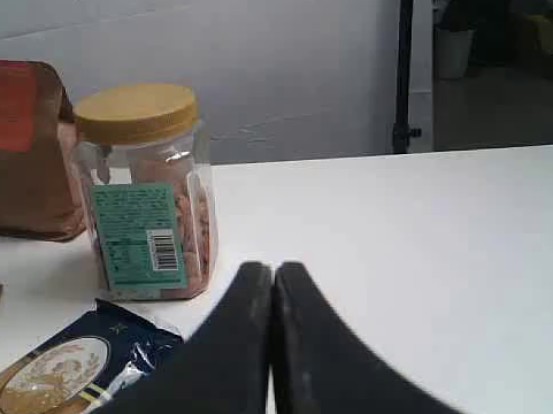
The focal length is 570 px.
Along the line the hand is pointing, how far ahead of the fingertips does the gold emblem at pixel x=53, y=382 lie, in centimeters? 19.4
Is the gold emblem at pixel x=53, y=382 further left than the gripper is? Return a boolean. true
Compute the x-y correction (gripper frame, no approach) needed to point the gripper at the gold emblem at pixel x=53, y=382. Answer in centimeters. left by 13.3, then down by 17.8
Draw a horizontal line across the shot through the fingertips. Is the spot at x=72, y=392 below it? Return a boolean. true
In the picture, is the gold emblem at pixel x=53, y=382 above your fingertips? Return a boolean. false
